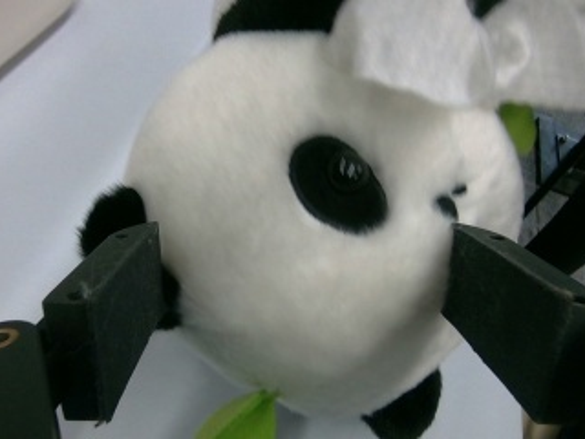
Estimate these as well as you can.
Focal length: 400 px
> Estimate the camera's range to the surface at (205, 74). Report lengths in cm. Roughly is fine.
11 centimeters.
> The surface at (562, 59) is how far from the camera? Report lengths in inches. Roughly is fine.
4 inches.
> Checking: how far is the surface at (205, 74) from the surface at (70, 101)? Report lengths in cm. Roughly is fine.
15 centimeters.
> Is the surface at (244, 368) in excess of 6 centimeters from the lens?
Yes.
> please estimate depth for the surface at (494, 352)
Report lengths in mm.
82 millimeters.
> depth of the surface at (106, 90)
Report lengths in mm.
225 millimeters.
